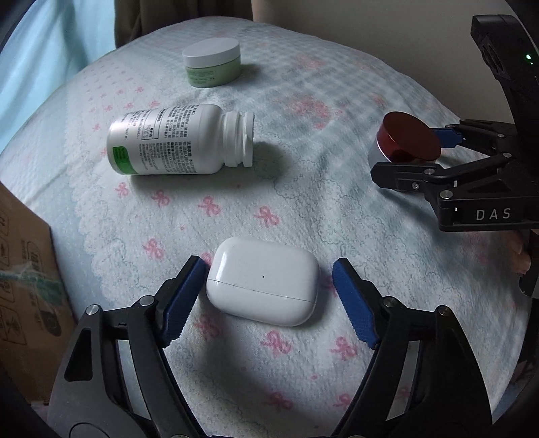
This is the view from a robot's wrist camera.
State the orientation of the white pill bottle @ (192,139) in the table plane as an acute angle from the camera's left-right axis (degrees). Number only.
1
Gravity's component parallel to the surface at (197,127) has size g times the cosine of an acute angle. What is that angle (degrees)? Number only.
62
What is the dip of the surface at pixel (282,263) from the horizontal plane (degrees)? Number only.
4
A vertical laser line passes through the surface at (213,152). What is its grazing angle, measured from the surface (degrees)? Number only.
22
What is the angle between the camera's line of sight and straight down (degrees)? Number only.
23
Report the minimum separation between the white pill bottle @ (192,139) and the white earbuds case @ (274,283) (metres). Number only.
0.046
